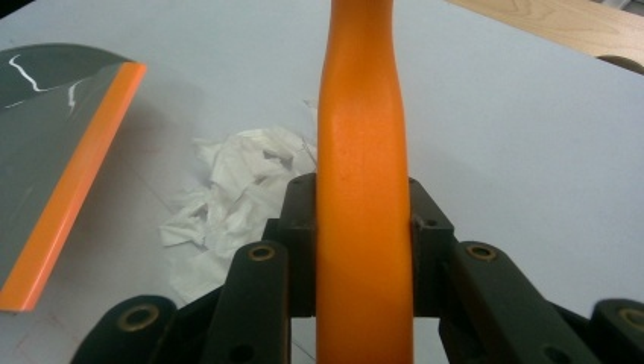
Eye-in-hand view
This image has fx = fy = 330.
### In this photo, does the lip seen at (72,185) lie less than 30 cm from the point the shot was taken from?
Yes

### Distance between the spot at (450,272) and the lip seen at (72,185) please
Around 19.0 cm

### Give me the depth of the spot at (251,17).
Around 32.4 cm

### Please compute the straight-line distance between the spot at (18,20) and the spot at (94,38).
Around 11.0 cm

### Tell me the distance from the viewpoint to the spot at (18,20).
Around 36.4 cm

